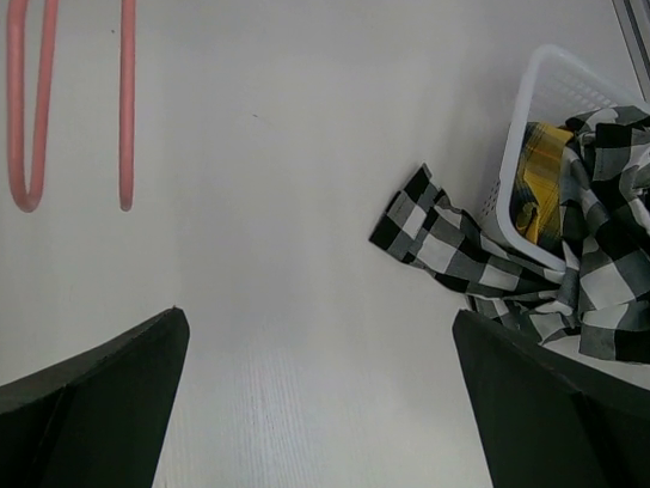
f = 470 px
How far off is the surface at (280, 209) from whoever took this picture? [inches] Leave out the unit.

19.1

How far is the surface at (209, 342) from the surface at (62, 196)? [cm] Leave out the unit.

18.5

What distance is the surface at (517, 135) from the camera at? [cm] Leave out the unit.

48.4

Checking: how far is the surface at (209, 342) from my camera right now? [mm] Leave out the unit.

428

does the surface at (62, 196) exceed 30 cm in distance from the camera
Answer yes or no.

Yes

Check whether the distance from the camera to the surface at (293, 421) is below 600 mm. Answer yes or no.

Yes

